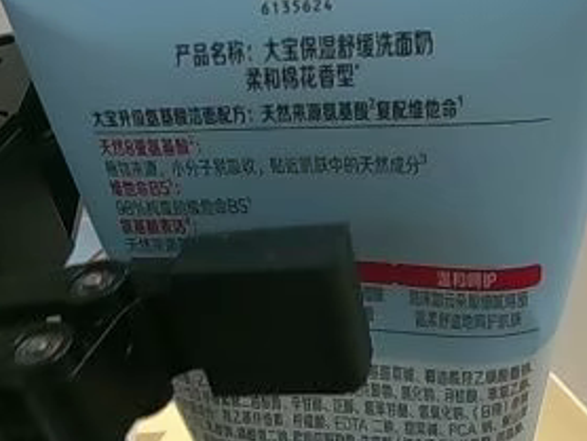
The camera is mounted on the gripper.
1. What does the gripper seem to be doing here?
It seems to be reaching for or holding a blue container of face cleanser.
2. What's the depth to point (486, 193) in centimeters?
Close to 9.1 cm.
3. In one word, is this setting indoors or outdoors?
Indoors
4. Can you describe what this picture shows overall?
A light blue container covered in Chinese text fills most of the view, with a product name for a Dabao moisturizing face cleanser near the top. A black gripper part comes in from the left and covers some of the writing. A red strip and dense small print are visible on the lower part of the label.
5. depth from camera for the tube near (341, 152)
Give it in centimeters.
Its depth is about 9.2 cm.
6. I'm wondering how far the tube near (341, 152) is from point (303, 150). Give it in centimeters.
Best guess: 0.4 cm.
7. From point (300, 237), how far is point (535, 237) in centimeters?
About 2.6 cm apart.
